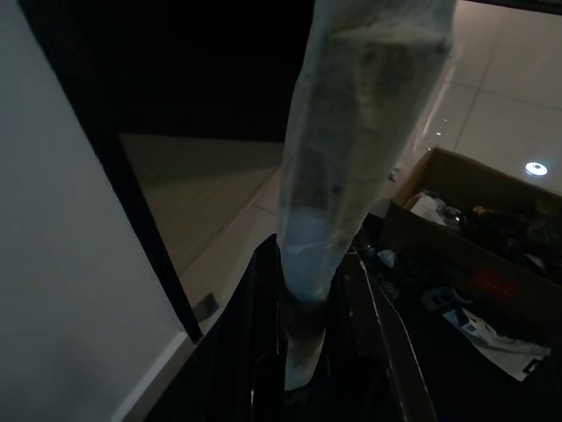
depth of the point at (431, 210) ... 94.2 cm
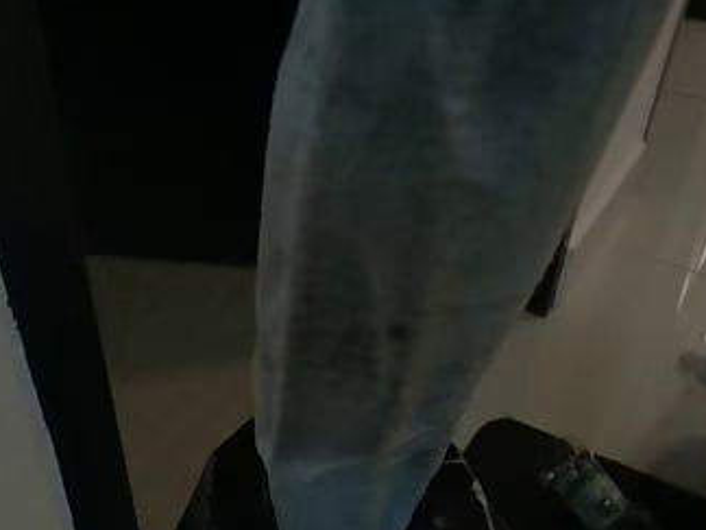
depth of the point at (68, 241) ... 29.6 cm
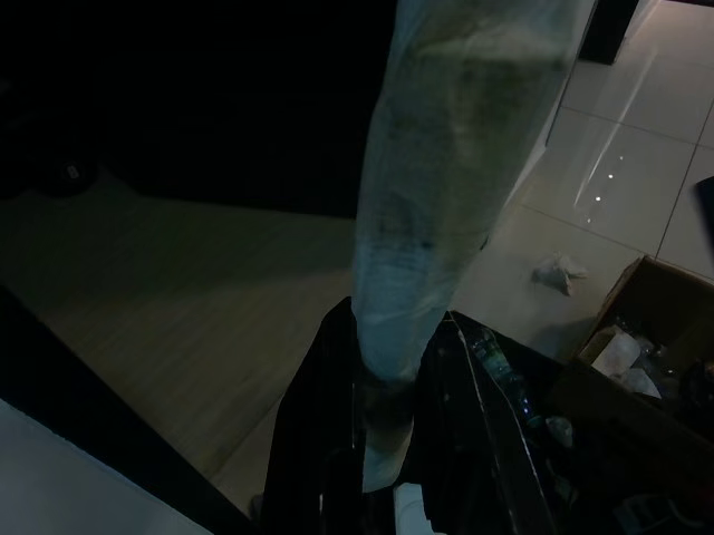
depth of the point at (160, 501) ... 35.1 cm
